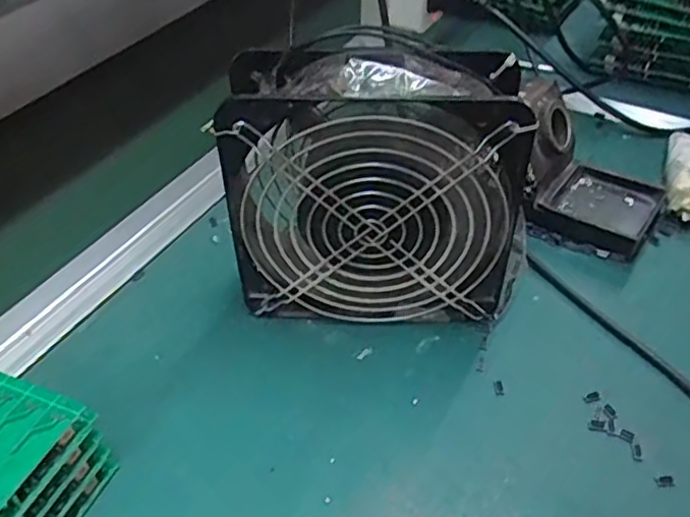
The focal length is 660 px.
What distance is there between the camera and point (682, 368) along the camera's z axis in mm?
367

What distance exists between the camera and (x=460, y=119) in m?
0.305

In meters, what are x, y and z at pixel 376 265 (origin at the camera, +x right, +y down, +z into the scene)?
(0.017, 0.004, 0.362)

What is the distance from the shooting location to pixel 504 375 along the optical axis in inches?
14.51

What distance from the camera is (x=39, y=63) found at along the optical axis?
58.6 cm

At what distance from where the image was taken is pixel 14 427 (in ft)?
0.930

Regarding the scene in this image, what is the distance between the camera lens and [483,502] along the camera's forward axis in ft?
1.039

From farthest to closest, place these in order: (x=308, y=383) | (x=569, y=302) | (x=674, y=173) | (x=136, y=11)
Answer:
(x=136, y=11) → (x=674, y=173) → (x=569, y=302) → (x=308, y=383)

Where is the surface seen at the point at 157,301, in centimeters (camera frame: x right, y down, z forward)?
(-11.9, 2.7, 41.9)

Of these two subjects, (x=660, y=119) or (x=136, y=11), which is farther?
(x=136, y=11)

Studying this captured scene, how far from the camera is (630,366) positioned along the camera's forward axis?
0.370 metres

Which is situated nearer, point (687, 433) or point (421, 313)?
point (687, 433)

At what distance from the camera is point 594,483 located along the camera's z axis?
32.5 cm

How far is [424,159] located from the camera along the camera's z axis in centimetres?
31.4

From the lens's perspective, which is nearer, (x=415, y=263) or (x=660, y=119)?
(x=415, y=263)

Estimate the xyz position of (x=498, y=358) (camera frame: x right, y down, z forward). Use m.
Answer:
(0.087, 0.057, 0.375)

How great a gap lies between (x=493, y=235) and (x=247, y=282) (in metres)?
0.141

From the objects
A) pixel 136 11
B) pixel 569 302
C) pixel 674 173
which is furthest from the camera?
pixel 136 11

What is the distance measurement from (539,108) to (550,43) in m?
0.218

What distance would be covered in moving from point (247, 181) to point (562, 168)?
0.787 feet

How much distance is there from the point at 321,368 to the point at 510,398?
10.5cm

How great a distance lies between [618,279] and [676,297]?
0.114ft

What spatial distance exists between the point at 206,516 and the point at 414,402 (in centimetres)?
12.1
